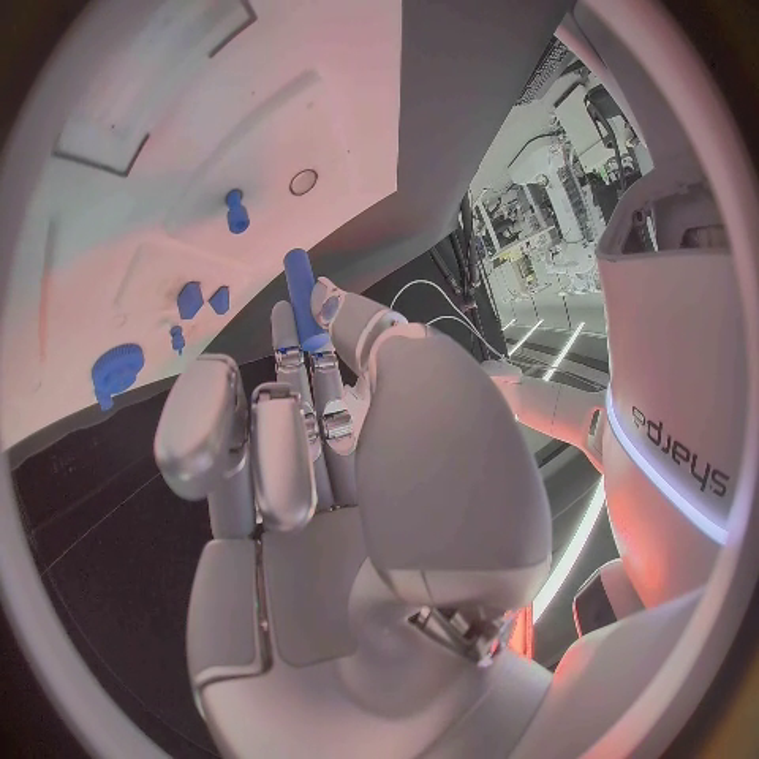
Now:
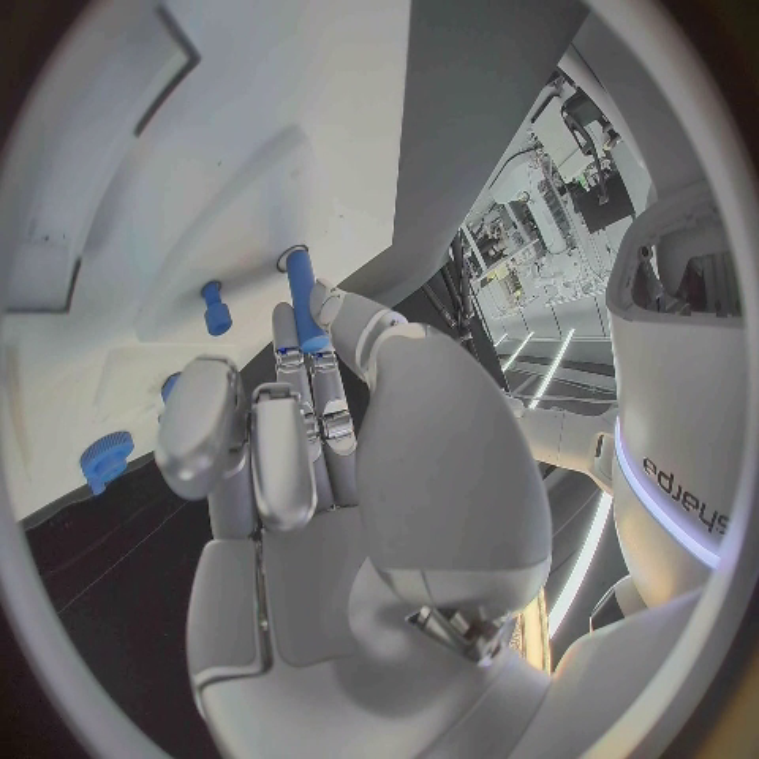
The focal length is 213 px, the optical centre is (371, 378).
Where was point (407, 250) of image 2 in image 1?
[412, 202]
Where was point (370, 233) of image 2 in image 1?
[374, 177]
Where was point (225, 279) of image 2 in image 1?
[246, 188]
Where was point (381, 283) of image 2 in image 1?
[386, 236]
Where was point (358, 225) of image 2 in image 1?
[363, 163]
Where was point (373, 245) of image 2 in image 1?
[379, 188]
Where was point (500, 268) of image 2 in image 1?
[514, 249]
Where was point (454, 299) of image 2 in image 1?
[461, 266]
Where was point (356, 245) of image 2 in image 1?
[362, 184]
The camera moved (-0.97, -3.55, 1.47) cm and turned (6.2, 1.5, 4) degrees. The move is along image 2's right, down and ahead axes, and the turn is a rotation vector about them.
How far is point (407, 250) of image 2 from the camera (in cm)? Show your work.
In image 1: (412, 202)
Lens distortion: too large to triangulate
Estimated depth ≈ 26.9 cm
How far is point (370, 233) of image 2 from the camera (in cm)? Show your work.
In image 1: (374, 177)
Lens distortion: too large to triangulate
Estimated depth ≈ 16.6 cm
